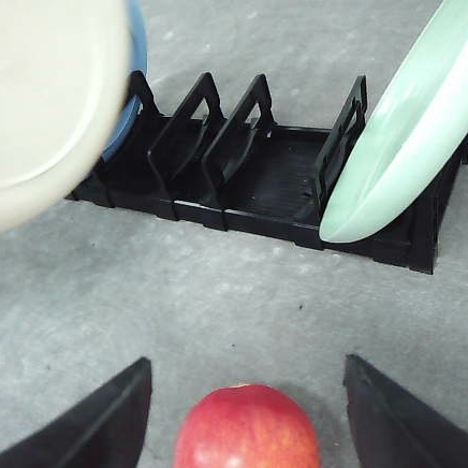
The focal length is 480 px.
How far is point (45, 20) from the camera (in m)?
0.291
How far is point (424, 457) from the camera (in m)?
0.079
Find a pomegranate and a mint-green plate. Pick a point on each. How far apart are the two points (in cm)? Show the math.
Pomegranate: at (247, 449), depth ≈ 23.0 cm
Mint-green plate: at (425, 113), depth ≈ 21.5 cm
Gap in the image plane ≈ 17.3 cm
Depth gap = 23.0 − 21.5 = 1.5 cm
Distance = √(gap in the image plane² + depth gap²) = √(17.3² + 1.5²) = 17.4 cm
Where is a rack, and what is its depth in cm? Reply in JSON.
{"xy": [269, 177], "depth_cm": 42.4}
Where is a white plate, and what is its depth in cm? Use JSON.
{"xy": [2, 102], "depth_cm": 29.0}
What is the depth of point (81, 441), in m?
0.083
